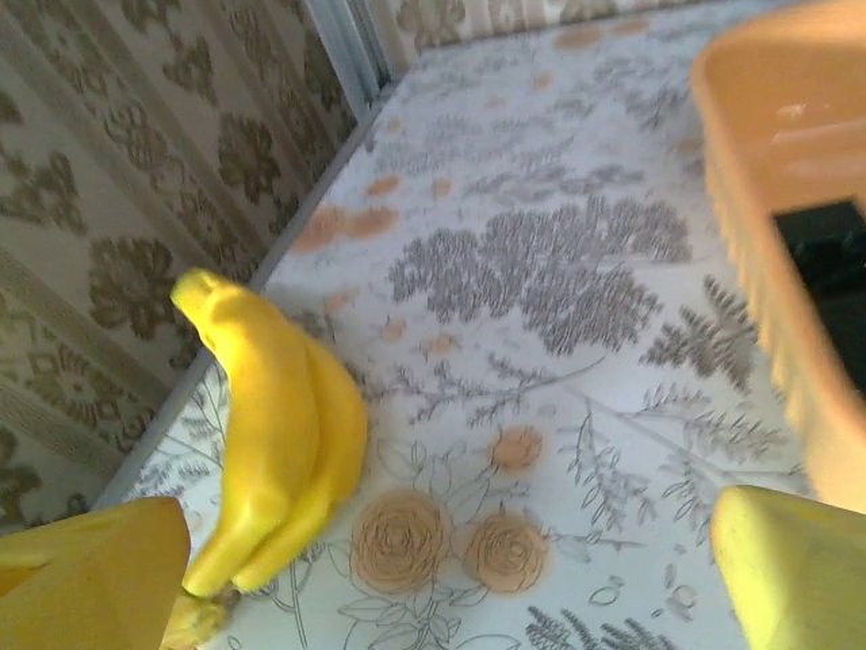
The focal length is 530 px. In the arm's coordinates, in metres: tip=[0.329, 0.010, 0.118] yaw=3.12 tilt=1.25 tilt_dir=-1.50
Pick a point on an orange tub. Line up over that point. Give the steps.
Orange tub: pixel (759, 217)
Spot straight below the gripper: below the image
Offset right in the image ≈ 0.093 m
Offset up in the image ≈ 0.095 m
Image right, in the arm's axes = (cos(yaw), sin(yaw)) = (cos(3.12), sin(3.12)) = (-1.000, 0.022)
Image up, in the arm's axes = (-sin(yaw), cos(yaw)) = (-0.022, -1.000)
Move = offset right × image right + offset up × image up = 0.093 × (-1.000, 0.022) + 0.095 × (-0.022, -1.000) = (-0.095, -0.093) m
New position = tip + move = (0.329, 0.010) + (-0.095, -0.093) = (0.234, -0.083) m
Length of the move = √((-0.095)² + (-0.093)²) = 0.133 m
Lined up before moving (within 0.02 m)? 0.133 ≥ 0.02, so no
